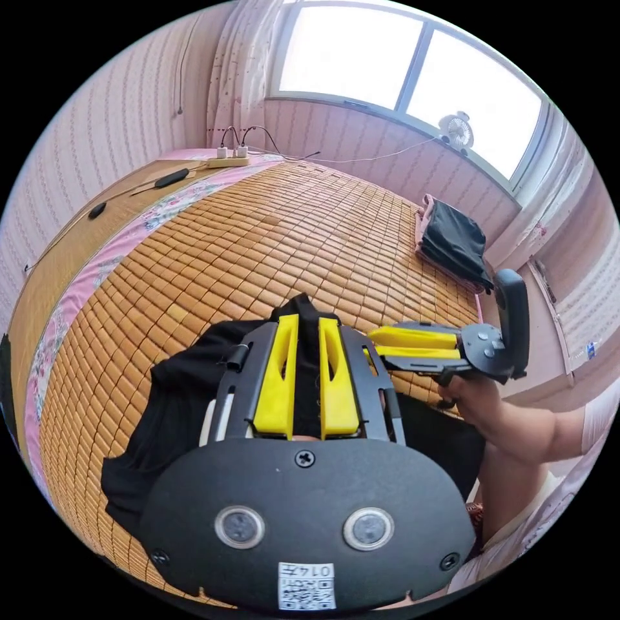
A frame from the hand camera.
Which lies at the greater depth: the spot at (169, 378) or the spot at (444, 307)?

The spot at (444, 307)

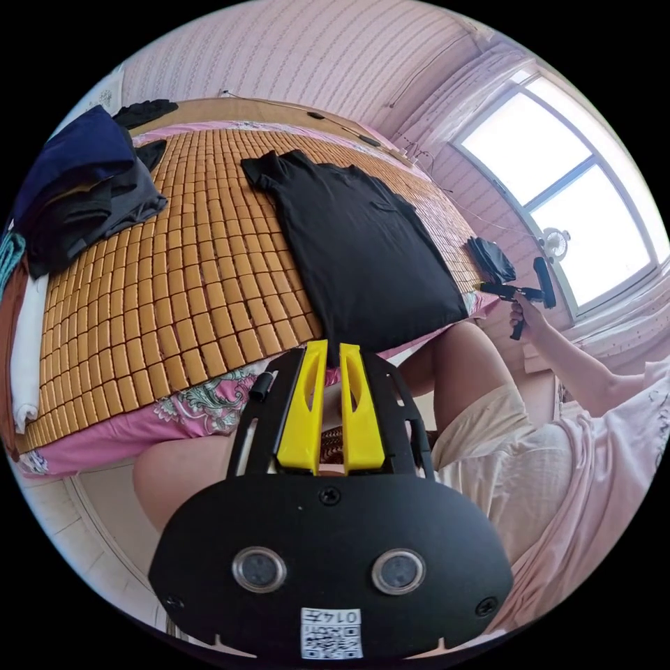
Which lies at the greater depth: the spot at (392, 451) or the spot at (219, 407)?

The spot at (219, 407)

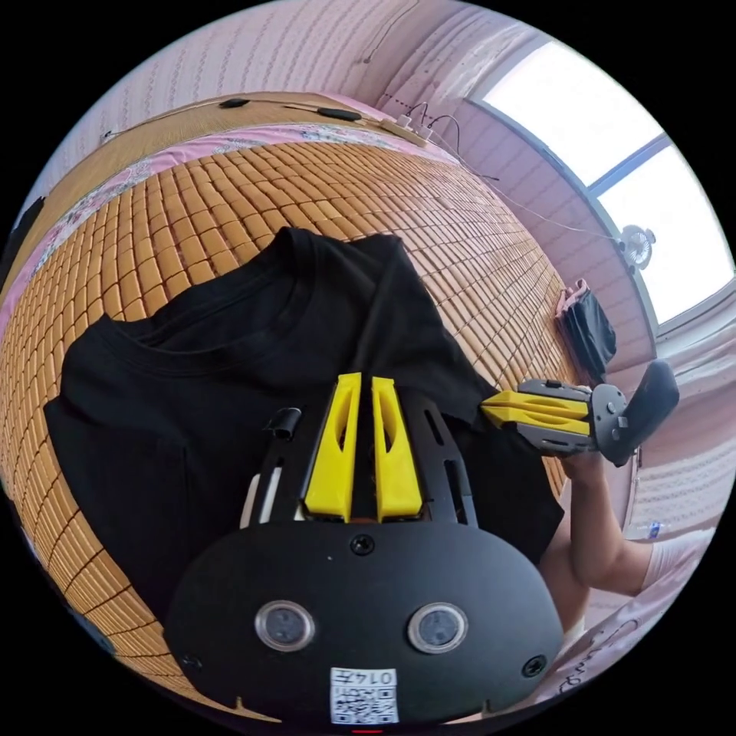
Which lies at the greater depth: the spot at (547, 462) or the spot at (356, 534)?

The spot at (547, 462)

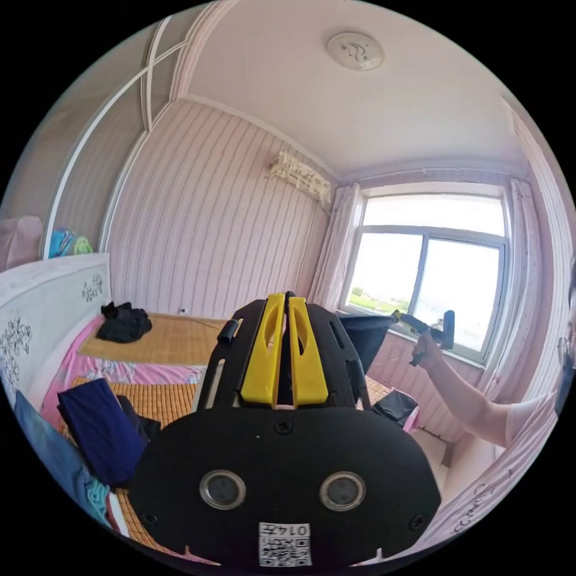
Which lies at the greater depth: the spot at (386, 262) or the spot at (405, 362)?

The spot at (386, 262)

